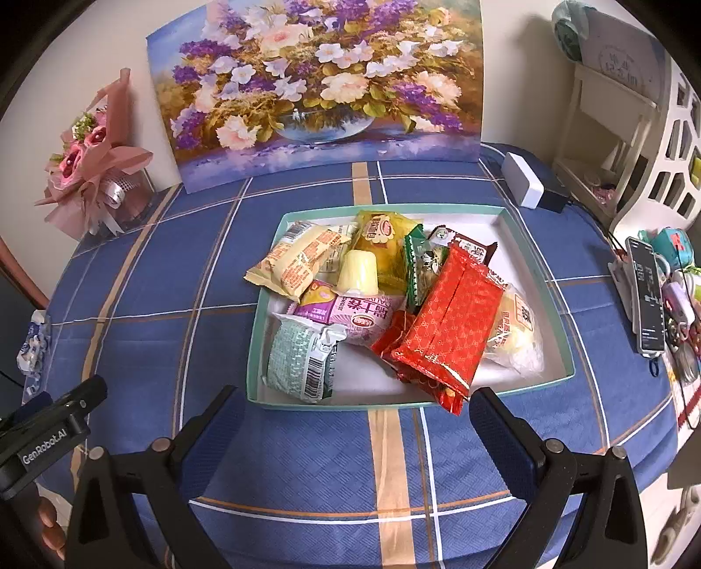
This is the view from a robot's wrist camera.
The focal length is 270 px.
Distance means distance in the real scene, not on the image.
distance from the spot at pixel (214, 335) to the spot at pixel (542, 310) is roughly 14.1 in
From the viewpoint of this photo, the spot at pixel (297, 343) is 8.1 in away.
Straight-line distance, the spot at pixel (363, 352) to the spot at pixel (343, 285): 2.5 in.
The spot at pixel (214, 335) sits 10.6 in from the camera.
